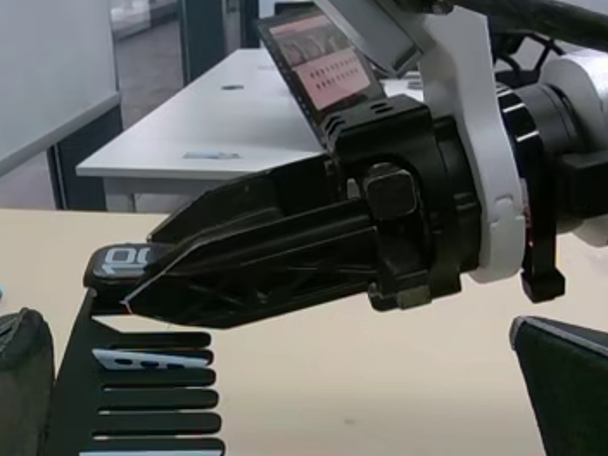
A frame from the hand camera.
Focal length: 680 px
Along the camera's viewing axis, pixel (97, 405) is 6.3 in out.
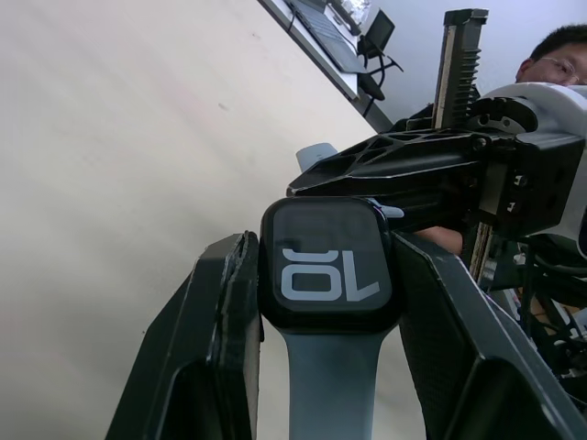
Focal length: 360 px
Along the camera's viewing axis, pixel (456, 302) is 2.5 in out.
